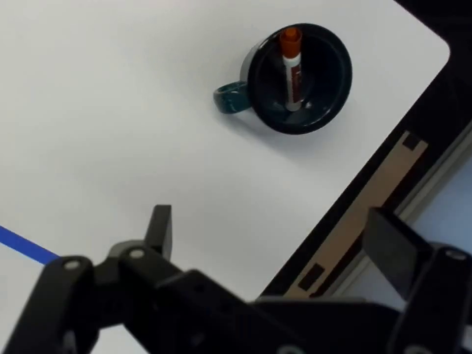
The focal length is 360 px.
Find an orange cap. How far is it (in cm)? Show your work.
Position in the image: (291, 33)
Edge pixels: (290, 27), (290, 58)
Size in pixels = 58 - 27 = 31 px
Real size ≈ 2.8 cm
Distance = focal length · real size / size in pixels = 360 · 2.8 / 31 = 32.5 cm
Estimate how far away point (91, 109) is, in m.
0.44
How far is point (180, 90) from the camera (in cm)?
43.4
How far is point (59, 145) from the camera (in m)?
0.45
